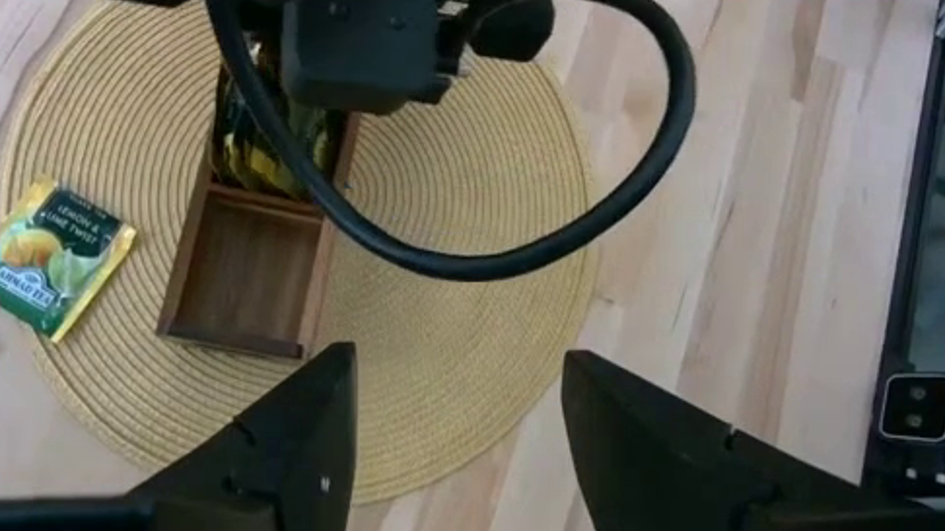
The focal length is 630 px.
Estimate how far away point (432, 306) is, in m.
0.391
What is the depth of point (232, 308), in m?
0.362
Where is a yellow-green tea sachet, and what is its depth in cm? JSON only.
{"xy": [53, 251], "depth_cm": 35.6}
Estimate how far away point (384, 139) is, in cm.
40.9
